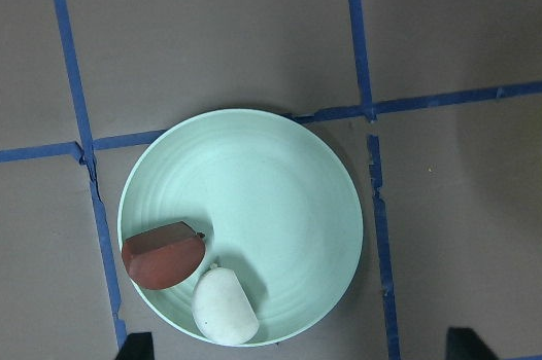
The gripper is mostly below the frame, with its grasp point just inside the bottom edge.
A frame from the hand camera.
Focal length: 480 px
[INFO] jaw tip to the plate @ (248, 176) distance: 25.4 cm
